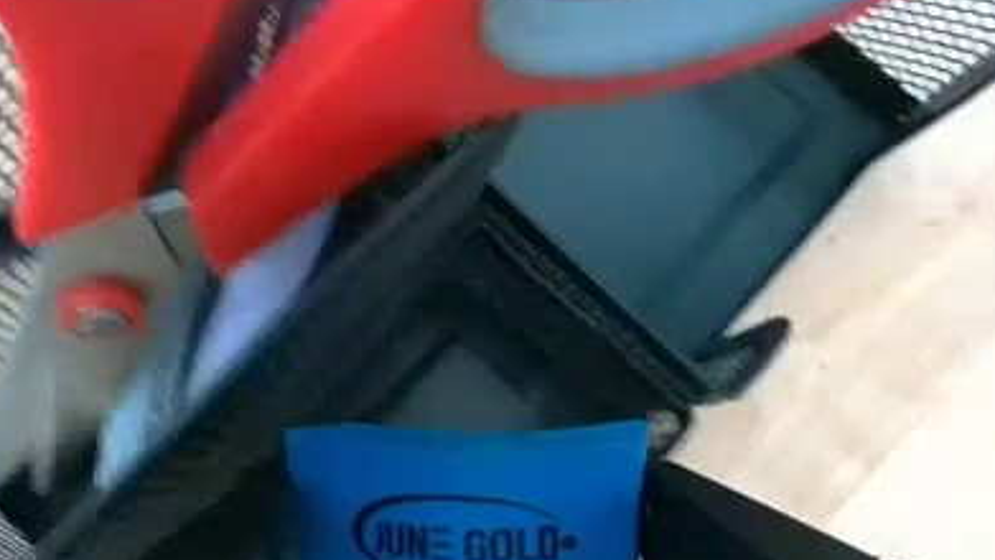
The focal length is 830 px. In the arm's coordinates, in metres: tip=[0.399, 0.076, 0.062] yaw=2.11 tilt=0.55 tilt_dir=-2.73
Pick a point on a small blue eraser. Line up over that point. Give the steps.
Small blue eraser: pixel (451, 520)
Going straight down, the gripper lands at: (464, 490)
Error right in the image ≈ -0.004 m
Error up in the image ≈ -0.003 m
Image right, in the arm's axes = (cos(yaw), sin(yaw)) = (cos(2.11), sin(2.11)) = (-0.513, 0.858)
Image up, in the arm's axes = (-sin(yaw), cos(yaw)) = (-0.858, -0.513)
Move = error right × image right + error up × image up = -0.004 × (-0.513, 0.858) + (-0.003) × (-0.858, -0.513) = (0.005, -0.002) m
Target = tip + move = (0.399, 0.076) + (0.005, -0.002) = (0.404, 0.074) m
Distance to move = √(0.005² + (-0.002)²) = 0.005 m
Lined up before the move (within 0.02 m)? 0.005 < 0.02, so yes
